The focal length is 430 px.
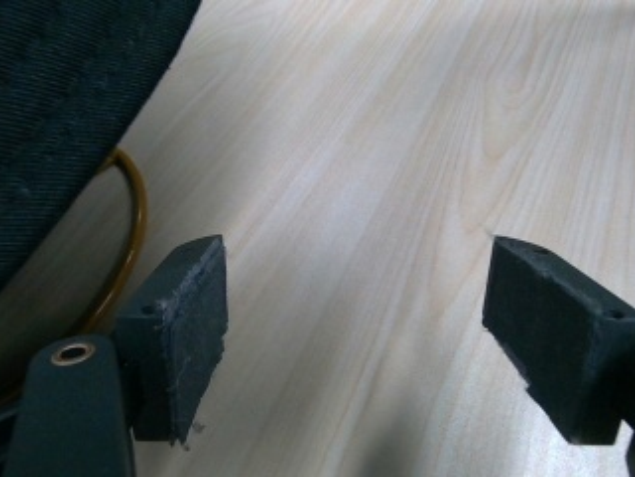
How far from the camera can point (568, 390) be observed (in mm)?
74

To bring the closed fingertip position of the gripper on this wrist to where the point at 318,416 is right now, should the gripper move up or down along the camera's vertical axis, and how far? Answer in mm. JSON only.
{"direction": "down", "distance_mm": 49}

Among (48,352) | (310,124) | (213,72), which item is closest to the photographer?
(48,352)

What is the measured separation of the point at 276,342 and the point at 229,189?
0.078 metres

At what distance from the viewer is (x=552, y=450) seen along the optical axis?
12.7 cm

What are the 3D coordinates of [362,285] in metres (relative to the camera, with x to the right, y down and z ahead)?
(0.017, 0.018, 0.164)

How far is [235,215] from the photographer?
0.188 meters

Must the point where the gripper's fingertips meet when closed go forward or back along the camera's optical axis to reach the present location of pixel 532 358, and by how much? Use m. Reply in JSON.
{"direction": "back", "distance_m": 0.029}

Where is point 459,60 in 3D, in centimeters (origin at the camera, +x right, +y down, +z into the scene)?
(7.9, -9.9, 23.9)

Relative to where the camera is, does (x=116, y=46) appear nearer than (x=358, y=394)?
Yes

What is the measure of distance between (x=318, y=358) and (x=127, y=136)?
0.518ft

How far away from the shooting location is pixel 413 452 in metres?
0.130

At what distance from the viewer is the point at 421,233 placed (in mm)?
175

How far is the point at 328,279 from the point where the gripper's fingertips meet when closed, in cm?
5.4

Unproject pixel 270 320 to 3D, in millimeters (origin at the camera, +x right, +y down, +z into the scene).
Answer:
(-17, 30, 158)

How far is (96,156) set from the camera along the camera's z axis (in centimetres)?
7.3

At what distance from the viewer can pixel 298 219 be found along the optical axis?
184 millimetres

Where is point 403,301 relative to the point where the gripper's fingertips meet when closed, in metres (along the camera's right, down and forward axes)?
(0.022, 0.015, 0.045)

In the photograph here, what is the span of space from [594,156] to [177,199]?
0.619 feet

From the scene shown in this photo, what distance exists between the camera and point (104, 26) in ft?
0.235

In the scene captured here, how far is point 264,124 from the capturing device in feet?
0.726

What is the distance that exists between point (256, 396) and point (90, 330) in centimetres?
6.9

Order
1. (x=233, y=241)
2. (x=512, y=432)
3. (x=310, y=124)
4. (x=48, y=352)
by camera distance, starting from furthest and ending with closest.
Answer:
(x=310, y=124) > (x=233, y=241) > (x=512, y=432) > (x=48, y=352)

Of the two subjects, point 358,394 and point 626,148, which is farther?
point 626,148

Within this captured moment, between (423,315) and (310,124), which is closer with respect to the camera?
(423,315)

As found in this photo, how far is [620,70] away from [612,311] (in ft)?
0.706

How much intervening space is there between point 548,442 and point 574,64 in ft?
0.645
